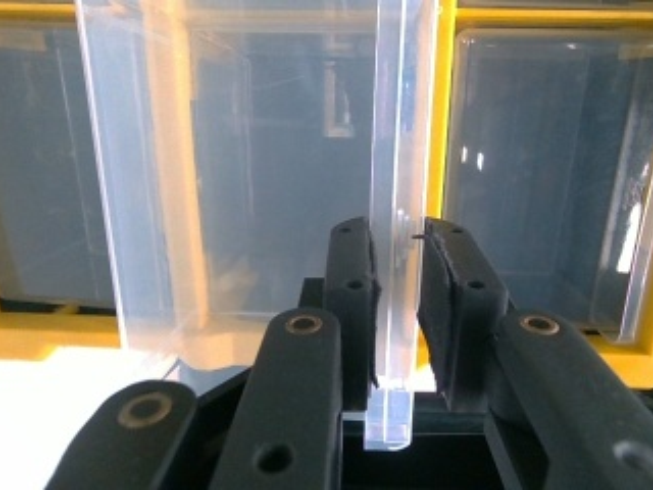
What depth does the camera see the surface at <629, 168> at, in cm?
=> 16 cm
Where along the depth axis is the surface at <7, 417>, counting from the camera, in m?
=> 0.24 m
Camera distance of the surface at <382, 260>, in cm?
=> 10 cm
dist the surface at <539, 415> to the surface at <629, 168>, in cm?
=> 15 cm
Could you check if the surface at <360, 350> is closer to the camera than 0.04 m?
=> Nope
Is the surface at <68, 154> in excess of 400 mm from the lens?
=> Nope
